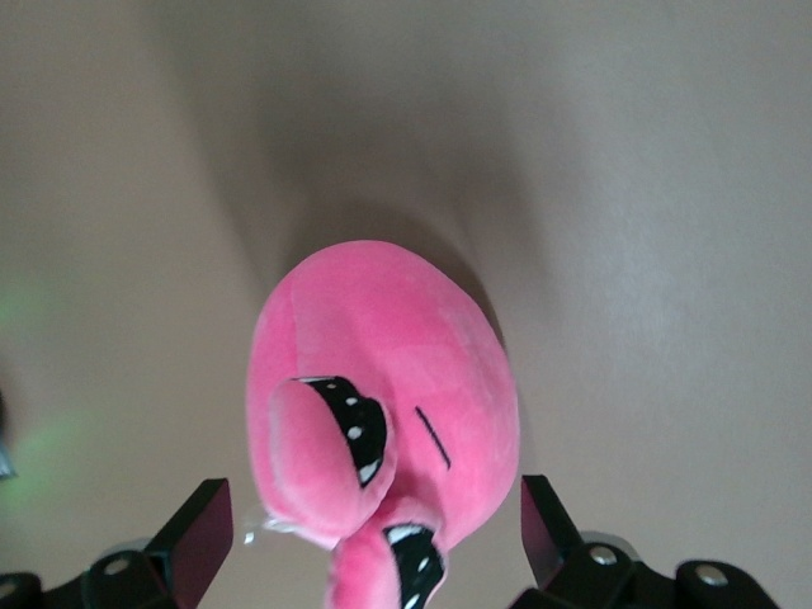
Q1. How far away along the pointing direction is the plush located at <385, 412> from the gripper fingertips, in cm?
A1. Roughly 3.9 centimetres.

